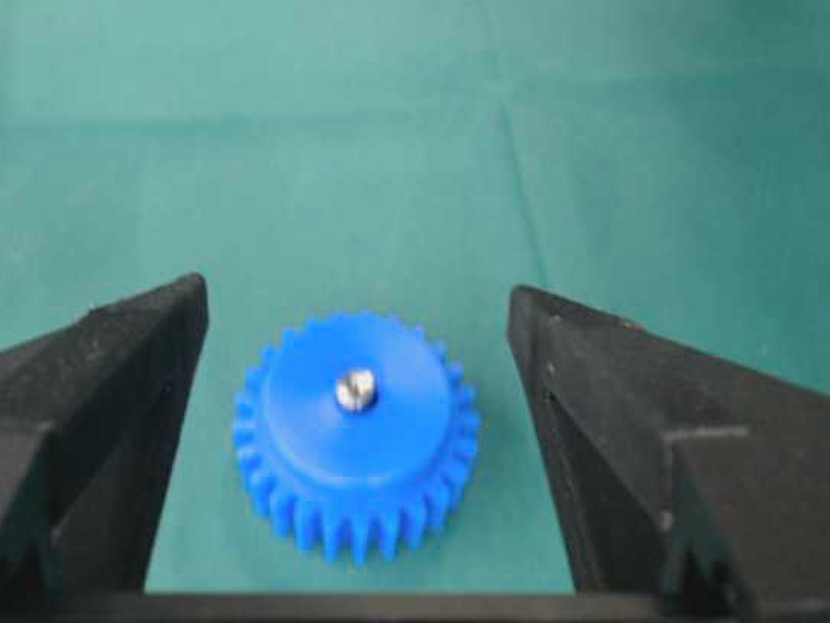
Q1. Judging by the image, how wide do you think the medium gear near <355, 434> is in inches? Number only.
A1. 3.1

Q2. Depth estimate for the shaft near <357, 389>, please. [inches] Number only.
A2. 12.0

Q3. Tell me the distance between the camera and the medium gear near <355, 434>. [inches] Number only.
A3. 11.8

